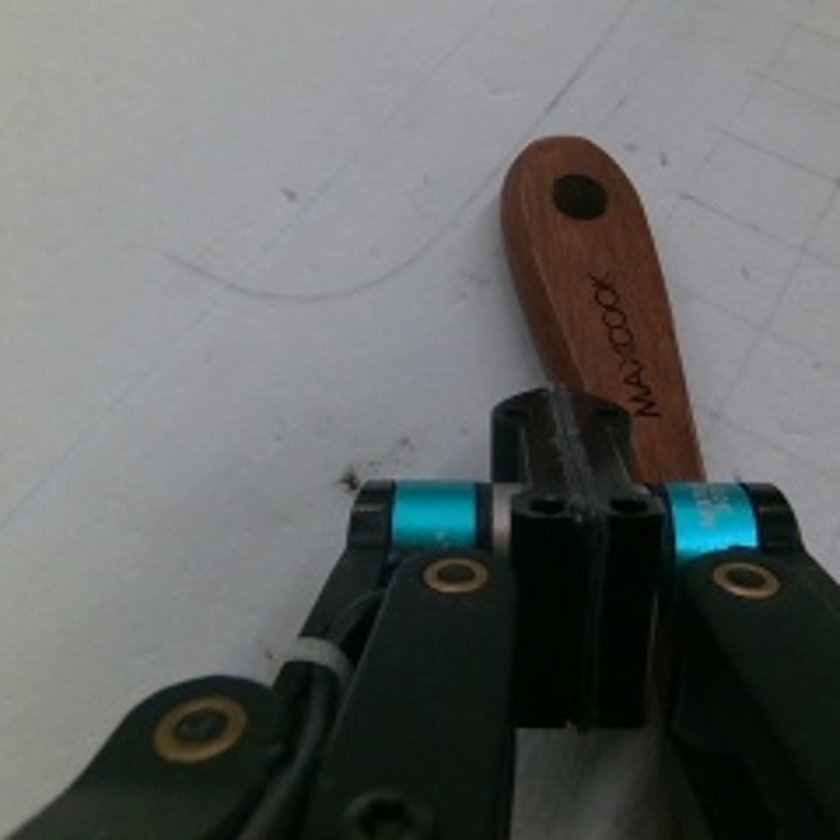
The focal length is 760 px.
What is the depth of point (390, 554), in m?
0.08
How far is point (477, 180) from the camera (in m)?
0.14
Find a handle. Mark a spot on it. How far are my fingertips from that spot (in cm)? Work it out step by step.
Where the fingertips would meet: at (544, 469), depth ≈ 11.4 cm
Handle: at (579, 246), depth ≈ 10.7 cm
Forward = object depth - fingertip depth = 10.7 - 11.4 = -0.7 cm
Right of the fingertips ≈ 0.4 cm
Down from the fingertips ≈ -3.2 cm
Total distance = √(forward² + right² + down²) = √((-0.7)² + 0.4² + (-3.2)²) = 3.3 cm
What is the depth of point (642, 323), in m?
0.10
